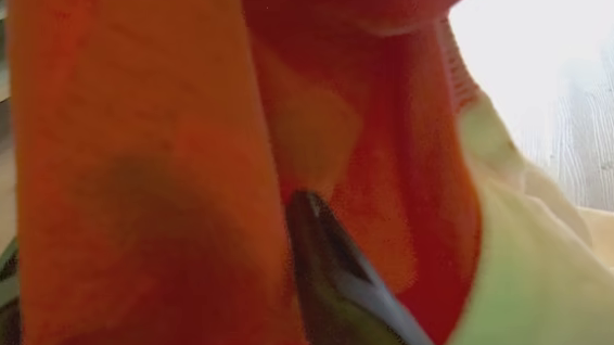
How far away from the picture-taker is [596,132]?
121.7 centimetres

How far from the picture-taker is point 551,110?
1306mm

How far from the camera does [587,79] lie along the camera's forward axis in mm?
1422

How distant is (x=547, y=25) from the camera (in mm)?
1754

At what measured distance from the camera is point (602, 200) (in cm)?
102.4

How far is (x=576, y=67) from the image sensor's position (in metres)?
1.49
